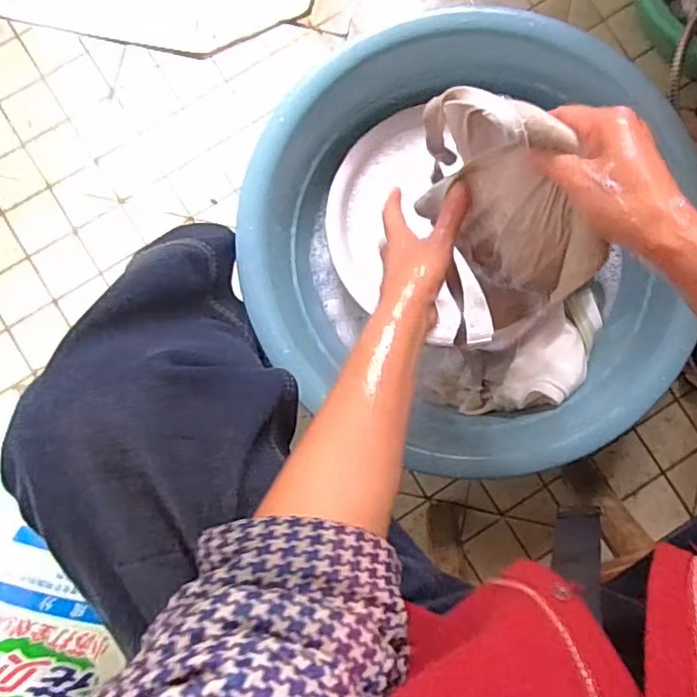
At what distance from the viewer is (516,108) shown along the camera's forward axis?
1.106ft

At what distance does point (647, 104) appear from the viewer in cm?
54.7

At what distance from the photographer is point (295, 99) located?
616mm

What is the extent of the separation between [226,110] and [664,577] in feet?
2.624

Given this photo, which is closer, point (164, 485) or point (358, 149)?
point (164, 485)

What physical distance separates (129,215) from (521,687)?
79.9cm

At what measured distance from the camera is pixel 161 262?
0.516 meters

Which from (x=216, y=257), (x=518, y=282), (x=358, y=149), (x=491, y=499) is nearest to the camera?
(x=518, y=282)

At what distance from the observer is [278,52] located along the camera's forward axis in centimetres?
82.0

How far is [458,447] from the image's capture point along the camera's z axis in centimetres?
60.2

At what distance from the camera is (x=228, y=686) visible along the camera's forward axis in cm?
23.2

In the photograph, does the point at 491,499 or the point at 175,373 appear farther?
the point at 491,499

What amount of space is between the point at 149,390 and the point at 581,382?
0.470 m

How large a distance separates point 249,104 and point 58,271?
35.4 centimetres

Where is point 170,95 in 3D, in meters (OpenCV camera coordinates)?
(-0.246, -0.365, 0.852)

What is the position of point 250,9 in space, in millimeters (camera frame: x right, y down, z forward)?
(-136, -495, 837)

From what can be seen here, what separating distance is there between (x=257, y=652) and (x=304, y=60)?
2.565 ft

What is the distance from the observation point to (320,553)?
30.0 cm

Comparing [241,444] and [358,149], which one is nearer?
[241,444]

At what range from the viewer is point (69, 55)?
881 mm

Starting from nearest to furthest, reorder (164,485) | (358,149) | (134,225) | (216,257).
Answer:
(164,485)
(216,257)
(358,149)
(134,225)

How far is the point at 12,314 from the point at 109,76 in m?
0.361

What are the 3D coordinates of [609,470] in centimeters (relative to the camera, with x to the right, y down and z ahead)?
(35.3, 16.3, 73.7)
